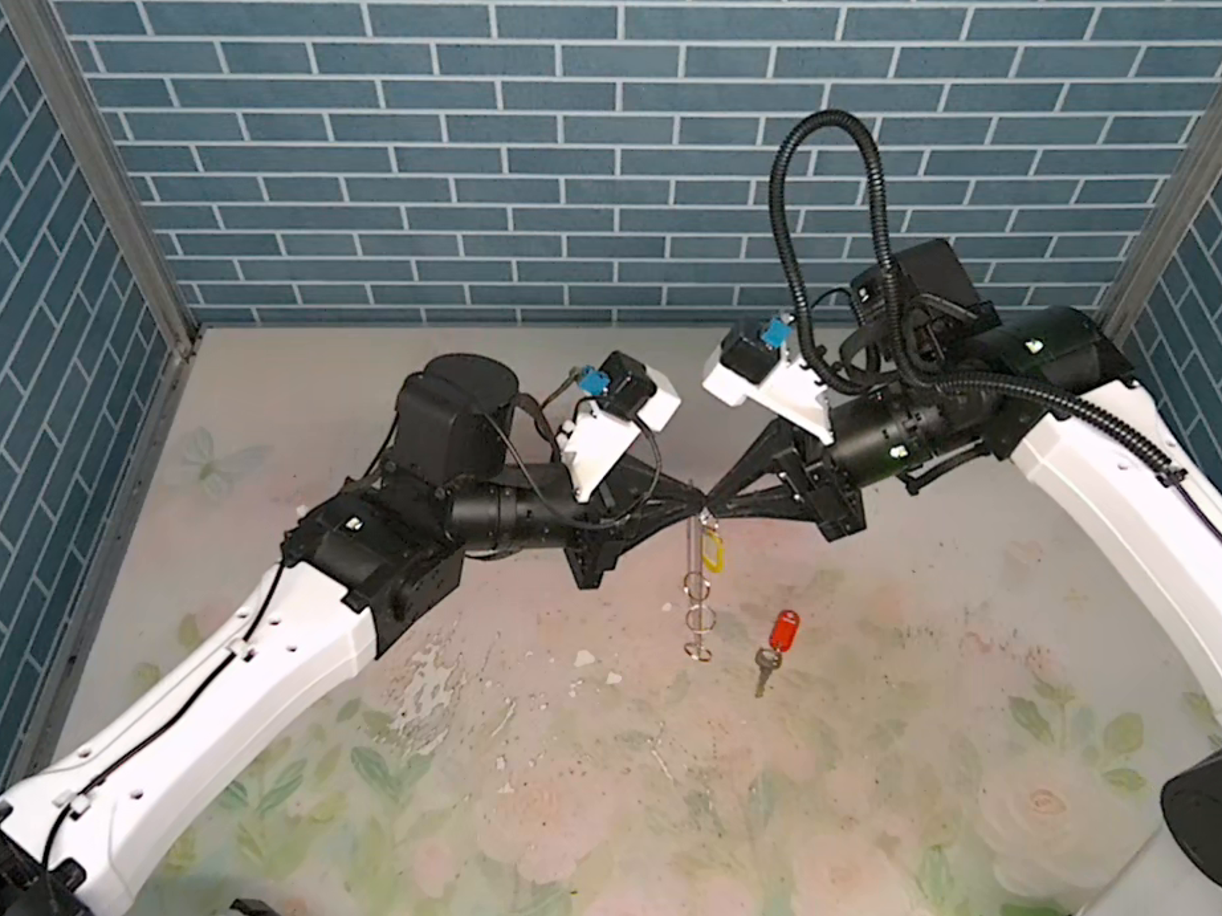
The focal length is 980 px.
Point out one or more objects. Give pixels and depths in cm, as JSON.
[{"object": "key with red tag", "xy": [782, 635], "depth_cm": 96.5}]
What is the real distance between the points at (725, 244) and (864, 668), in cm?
51.4
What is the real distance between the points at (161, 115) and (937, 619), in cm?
96.4
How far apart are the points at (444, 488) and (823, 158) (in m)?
0.692
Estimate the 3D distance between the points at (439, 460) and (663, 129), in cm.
61.5
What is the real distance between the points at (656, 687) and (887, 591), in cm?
26.1
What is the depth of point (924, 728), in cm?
90.9
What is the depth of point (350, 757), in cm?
88.9
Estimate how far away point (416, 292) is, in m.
1.227
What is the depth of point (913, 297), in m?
0.592
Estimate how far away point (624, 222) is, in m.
1.144
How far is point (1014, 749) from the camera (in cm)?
90.0
